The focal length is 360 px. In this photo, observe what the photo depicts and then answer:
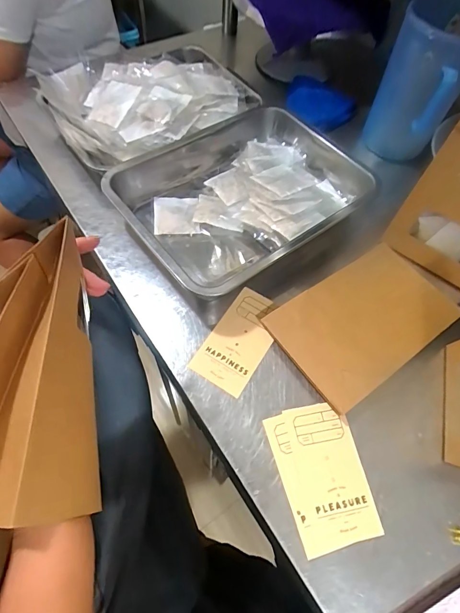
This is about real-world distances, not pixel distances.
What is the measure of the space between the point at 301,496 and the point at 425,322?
281mm

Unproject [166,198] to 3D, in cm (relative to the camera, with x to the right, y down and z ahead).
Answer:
(-10.4, -17.6, 58.4)

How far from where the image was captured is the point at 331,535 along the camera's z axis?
0.365 metres

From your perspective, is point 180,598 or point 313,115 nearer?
point 180,598

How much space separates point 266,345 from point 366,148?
44.0cm

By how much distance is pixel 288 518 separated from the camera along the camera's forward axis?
371 millimetres

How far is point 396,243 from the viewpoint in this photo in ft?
1.767

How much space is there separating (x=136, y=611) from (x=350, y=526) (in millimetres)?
226

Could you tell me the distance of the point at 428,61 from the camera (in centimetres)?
50.9

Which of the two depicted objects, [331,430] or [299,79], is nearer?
[331,430]

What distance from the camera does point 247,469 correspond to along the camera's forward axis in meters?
0.392

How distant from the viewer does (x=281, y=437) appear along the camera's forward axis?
0.407 m

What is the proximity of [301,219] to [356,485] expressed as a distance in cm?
33.9

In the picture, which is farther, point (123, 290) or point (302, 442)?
point (123, 290)

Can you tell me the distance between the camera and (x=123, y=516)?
39.1cm

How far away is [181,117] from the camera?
573 mm

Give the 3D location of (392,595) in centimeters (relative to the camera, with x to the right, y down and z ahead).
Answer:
(15.5, 27.6, 34.2)

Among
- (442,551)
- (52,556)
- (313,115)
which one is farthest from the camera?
(313,115)

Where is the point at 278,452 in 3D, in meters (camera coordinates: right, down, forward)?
(0.054, 0.164, 0.401)

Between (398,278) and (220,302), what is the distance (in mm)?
259

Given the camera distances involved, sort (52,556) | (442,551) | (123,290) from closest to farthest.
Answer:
(52,556), (442,551), (123,290)

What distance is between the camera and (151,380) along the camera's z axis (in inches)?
45.13

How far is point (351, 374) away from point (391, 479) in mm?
120
